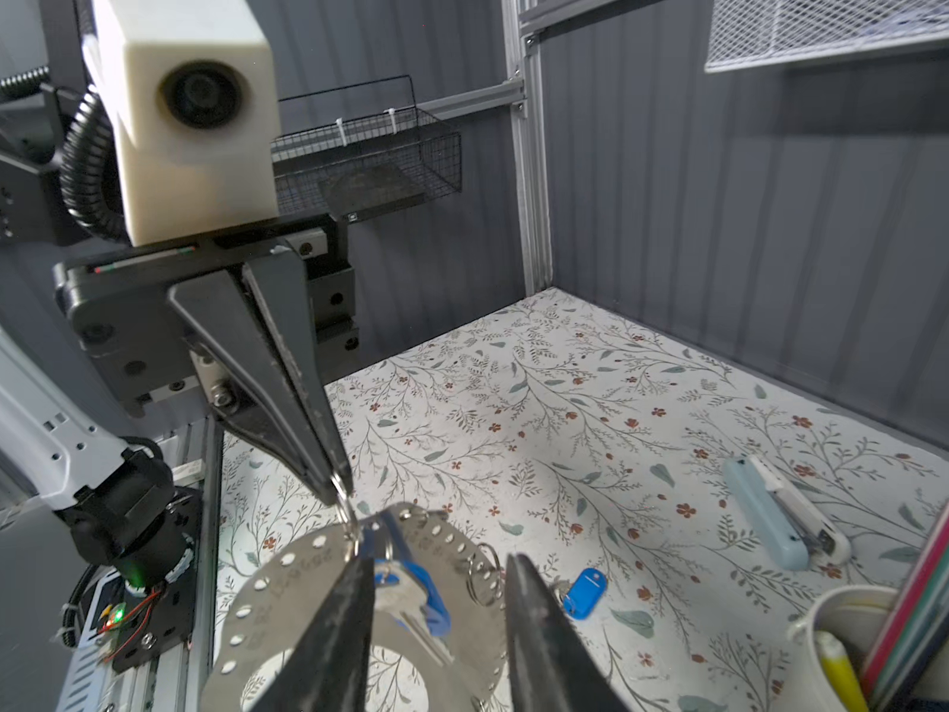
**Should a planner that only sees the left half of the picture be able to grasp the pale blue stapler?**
No.

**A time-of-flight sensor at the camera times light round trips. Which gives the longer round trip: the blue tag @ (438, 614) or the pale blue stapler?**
The pale blue stapler.

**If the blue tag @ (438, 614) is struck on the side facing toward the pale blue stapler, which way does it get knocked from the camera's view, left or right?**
Left.

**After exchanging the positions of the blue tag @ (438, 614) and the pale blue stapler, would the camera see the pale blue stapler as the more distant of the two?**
No.

